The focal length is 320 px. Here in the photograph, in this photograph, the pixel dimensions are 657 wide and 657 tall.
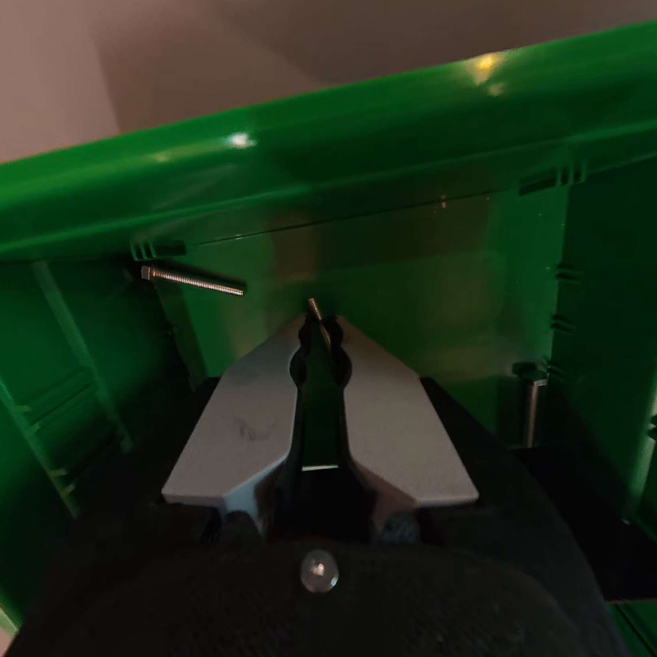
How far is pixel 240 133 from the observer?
44mm

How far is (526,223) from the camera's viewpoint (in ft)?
0.461

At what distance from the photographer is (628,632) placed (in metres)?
0.130

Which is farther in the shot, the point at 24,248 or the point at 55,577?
the point at 24,248

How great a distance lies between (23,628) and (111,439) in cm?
8.1

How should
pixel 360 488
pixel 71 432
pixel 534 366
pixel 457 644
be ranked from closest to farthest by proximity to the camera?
pixel 457 644
pixel 360 488
pixel 71 432
pixel 534 366

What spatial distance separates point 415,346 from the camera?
0.159 meters

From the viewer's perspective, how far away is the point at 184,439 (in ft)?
0.242

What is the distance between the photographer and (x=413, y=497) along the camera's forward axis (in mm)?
62

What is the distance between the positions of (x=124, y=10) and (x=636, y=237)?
197 millimetres

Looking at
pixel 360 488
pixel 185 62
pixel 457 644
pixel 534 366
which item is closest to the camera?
pixel 457 644

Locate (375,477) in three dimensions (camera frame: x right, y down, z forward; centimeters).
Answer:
(1.0, 3.2, 6.6)

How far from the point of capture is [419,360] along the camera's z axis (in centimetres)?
16.1

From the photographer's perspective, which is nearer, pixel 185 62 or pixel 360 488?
pixel 360 488

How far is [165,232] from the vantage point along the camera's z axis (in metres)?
0.094

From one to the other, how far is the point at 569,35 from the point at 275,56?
0.348 feet

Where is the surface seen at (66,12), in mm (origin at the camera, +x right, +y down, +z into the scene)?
(-97, -116, 124)

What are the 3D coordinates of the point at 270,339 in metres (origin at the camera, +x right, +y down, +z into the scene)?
(-0.021, 0.004, 0.112)

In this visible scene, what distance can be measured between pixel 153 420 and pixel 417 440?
117 millimetres

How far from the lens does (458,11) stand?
122 millimetres

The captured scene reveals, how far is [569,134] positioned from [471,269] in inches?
3.38

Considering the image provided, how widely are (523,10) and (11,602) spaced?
0.798 feet
